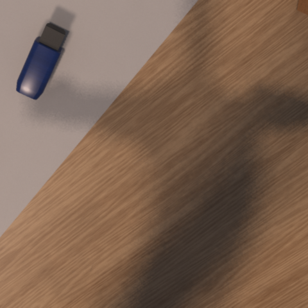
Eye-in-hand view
Is it the case that the plug at (40, 62) lies farther from the camera than the point at (206, 132)? True or false?
=> False
What's the depth to the point at (38, 123)? Roughly is fine. Reply in plain English.
=> Estimated at 35 centimeters.
How far does the point at (20, 302) lie from the point of view of this shot? Roughly is fine. Reply in plain English.
=> About 41 centimeters from the camera.
